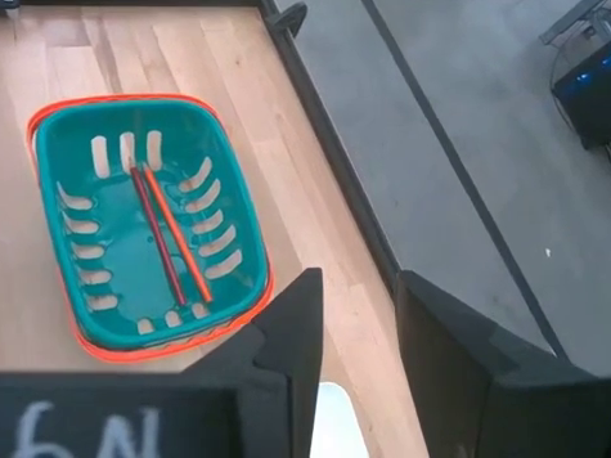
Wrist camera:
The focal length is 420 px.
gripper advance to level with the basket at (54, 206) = 20.7 centimetres
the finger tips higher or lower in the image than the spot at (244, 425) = higher
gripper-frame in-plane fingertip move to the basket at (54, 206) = left by 21.5 centimetres, then down by 4.3 centimetres
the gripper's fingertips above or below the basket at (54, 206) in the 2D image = below
